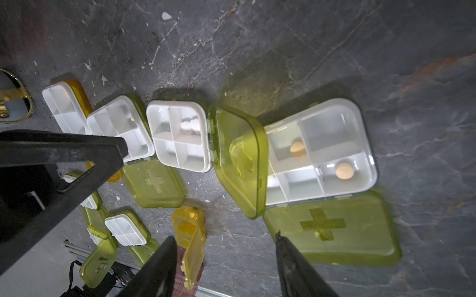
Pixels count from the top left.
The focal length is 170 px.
1. whats the distance to the yellow-green lid at pixel x=339, y=231 from the gripper fingers
Tell me briefly.
About 11.8 cm straight-line.
